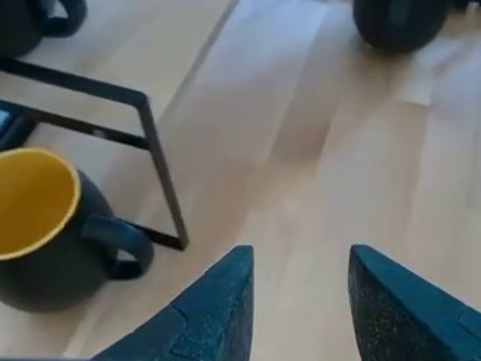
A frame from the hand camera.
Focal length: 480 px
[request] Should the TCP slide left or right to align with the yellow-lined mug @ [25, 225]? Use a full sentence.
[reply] For alignment with the yellow-lined mug @ [25, 225], the direction of travel is left.
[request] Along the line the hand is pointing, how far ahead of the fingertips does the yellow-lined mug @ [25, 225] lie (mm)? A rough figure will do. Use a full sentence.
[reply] The along-axis distance from the fingertips to the yellow-lined mug @ [25, 225] works out to 229mm.
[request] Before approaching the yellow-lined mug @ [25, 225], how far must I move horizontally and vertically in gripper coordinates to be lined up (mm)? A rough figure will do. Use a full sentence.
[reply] To center the yellow-lined mug @ [25, 225] on the tool axis, the gripper moves 187mm left and 100mm down.
